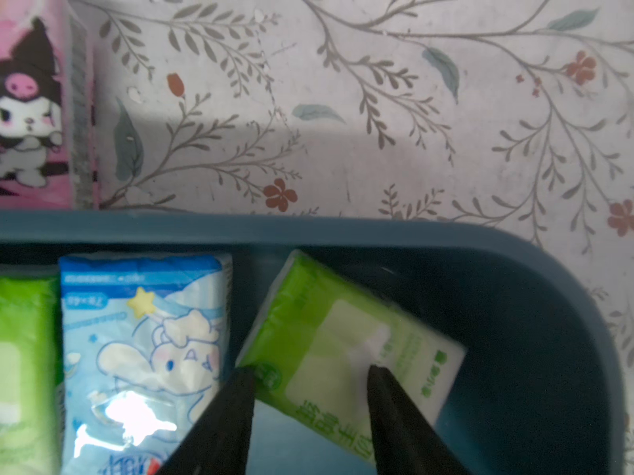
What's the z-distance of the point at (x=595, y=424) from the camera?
Its depth is about 7.0 cm.

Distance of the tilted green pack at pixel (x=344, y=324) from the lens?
About 9.0 cm.

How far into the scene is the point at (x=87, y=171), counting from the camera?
Estimated at 10.0 cm.

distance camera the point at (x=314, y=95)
12.0 cm or so.

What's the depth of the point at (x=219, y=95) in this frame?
Roughly 11.5 cm from the viewpoint.

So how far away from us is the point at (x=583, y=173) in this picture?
Somewhere near 14.0 cm.

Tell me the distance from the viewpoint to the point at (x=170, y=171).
Depth: 11.4 cm.

